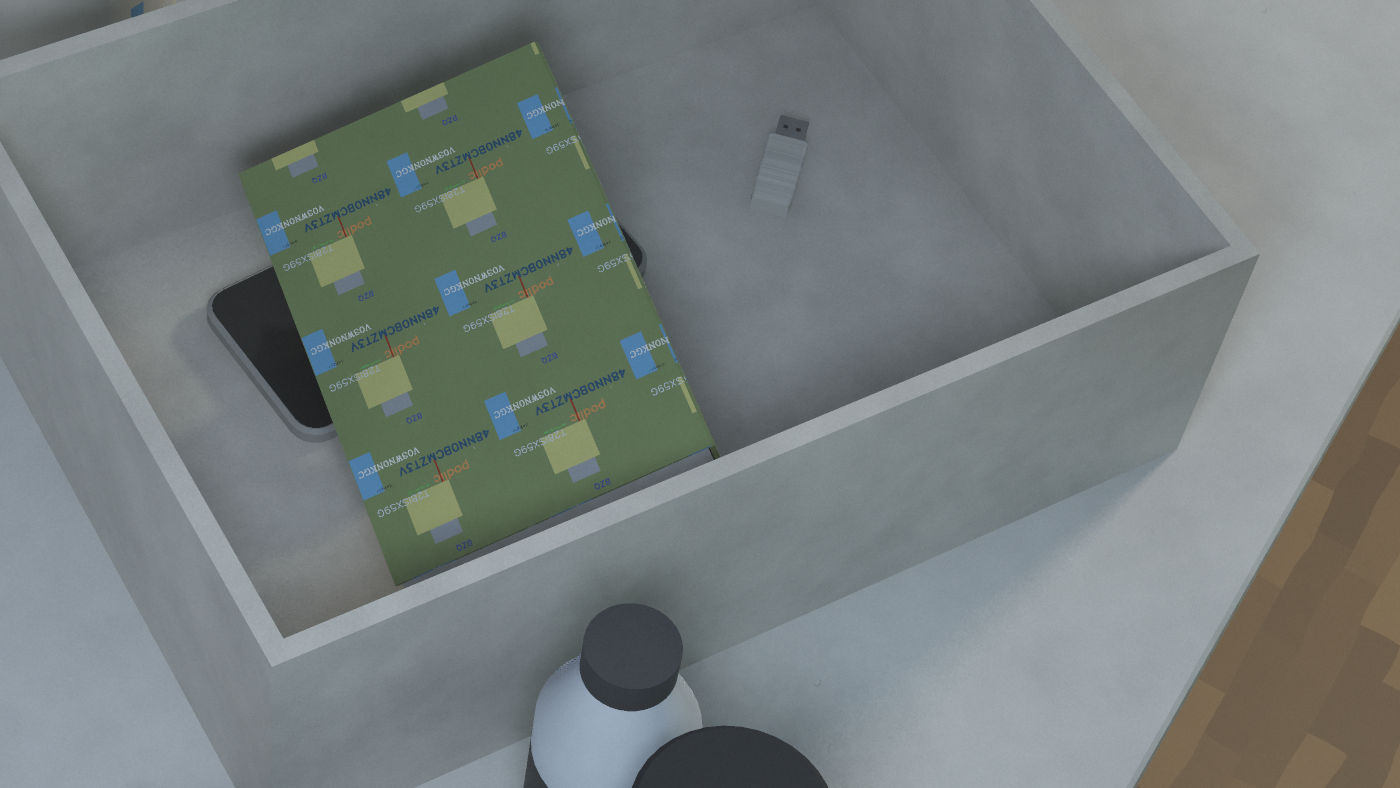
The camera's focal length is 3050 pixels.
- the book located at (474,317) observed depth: 105.7 cm
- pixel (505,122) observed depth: 108.3 cm
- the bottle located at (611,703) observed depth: 91.0 cm
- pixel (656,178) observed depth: 120.9 cm
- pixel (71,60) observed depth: 105.9 cm
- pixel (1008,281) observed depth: 119.9 cm
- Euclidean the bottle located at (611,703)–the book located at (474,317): 19.6 cm
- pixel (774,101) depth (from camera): 124.0 cm
